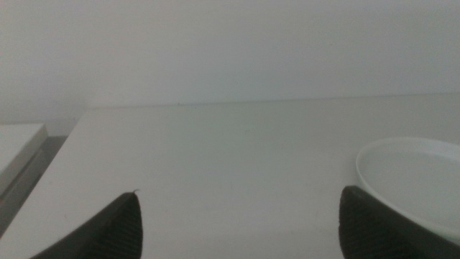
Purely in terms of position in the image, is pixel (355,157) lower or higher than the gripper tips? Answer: higher
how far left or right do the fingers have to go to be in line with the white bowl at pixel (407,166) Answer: right 0.233 meters
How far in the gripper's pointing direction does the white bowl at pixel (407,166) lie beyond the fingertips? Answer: 0.284 meters
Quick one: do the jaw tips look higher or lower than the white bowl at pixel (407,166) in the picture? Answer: lower
